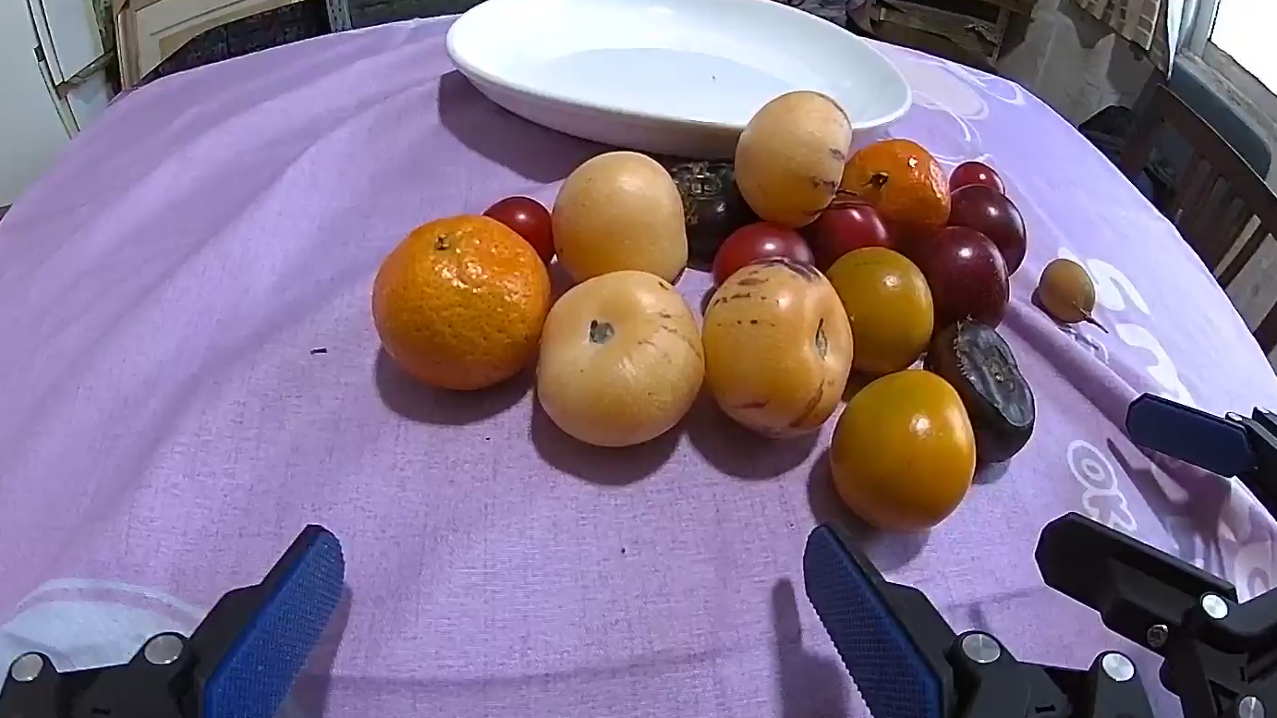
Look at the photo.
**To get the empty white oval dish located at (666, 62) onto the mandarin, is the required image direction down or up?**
Down.

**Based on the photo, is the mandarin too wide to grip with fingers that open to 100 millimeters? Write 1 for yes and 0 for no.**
0

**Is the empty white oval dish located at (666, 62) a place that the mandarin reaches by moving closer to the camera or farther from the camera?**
Farther.

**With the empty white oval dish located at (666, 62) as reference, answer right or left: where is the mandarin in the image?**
Left.

